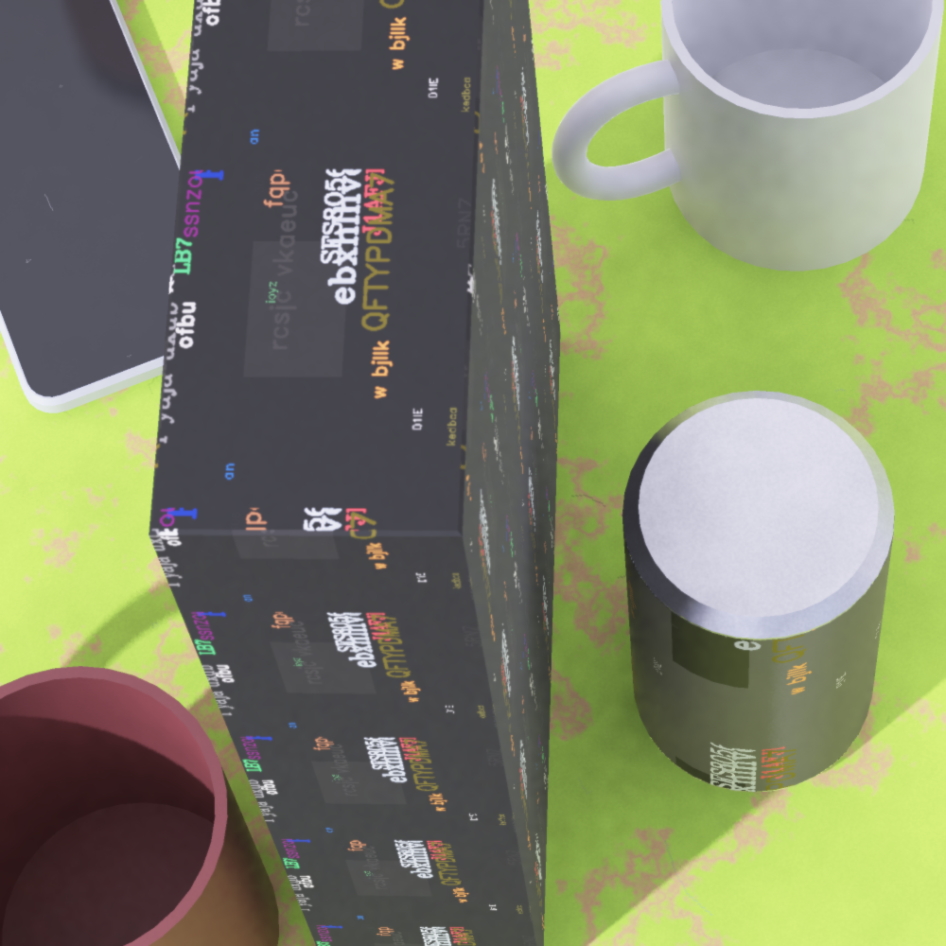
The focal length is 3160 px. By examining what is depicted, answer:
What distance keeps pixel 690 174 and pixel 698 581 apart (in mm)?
189

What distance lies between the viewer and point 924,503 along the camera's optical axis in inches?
35.27

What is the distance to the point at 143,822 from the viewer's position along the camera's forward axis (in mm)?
868

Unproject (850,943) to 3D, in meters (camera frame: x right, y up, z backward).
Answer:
(0.101, -0.126, -0.844)

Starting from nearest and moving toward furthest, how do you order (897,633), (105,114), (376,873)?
(376,873) → (897,633) → (105,114)

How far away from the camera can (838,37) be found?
945mm

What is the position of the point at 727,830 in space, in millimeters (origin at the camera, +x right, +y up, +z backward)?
(69, -97, -860)

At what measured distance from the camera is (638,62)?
963 millimetres

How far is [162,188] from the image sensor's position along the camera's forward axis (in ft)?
3.105

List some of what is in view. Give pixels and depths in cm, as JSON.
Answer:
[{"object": "mug", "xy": [768, 154], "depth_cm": 87.1}]

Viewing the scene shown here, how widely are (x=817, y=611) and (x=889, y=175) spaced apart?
187 mm

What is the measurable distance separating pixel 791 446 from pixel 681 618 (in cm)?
5.1

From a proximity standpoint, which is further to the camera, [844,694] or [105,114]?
[105,114]

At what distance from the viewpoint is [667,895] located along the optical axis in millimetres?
853

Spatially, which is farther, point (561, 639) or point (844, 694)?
point (561, 639)

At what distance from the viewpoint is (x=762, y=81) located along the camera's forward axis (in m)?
0.952

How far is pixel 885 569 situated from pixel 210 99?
0.238m

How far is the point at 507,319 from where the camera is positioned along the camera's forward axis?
693 mm
